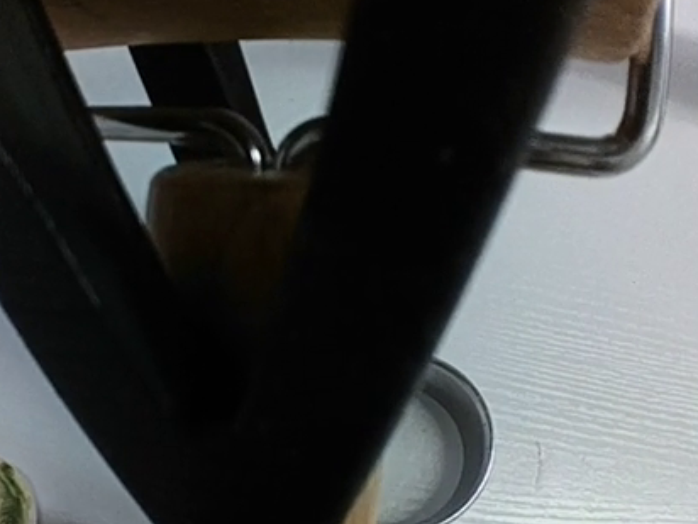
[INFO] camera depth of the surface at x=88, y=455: 20 centimetres
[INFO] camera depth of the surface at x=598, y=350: 23 centimetres
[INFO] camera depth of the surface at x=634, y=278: 24 centimetres
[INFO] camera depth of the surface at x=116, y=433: 4 centimetres
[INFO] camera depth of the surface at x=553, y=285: 24 centimetres
